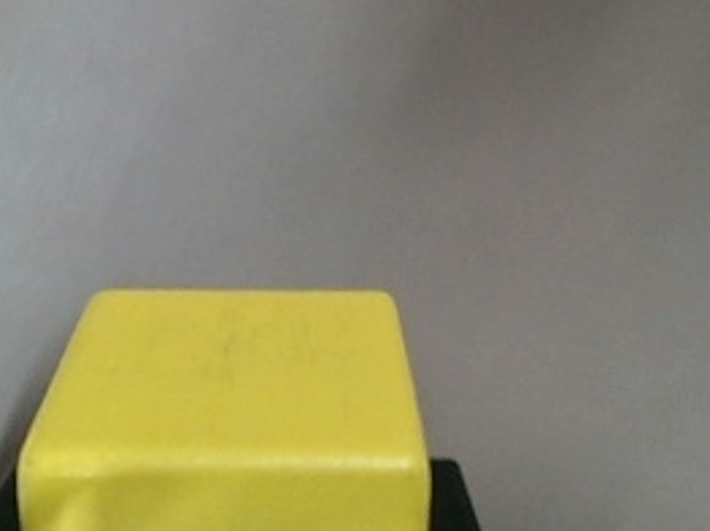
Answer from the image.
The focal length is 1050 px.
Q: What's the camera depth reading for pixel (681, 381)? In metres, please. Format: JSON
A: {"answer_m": 0.469}
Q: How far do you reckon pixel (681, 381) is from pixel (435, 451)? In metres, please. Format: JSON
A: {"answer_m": 0.111}
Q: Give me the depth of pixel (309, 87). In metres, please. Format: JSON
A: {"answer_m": 0.416}
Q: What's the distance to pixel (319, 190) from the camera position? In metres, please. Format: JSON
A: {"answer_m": 0.430}
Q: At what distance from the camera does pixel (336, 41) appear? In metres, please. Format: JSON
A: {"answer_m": 0.410}
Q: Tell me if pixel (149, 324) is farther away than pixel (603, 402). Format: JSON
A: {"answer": false}
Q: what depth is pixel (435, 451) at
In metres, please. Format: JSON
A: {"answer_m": 0.471}
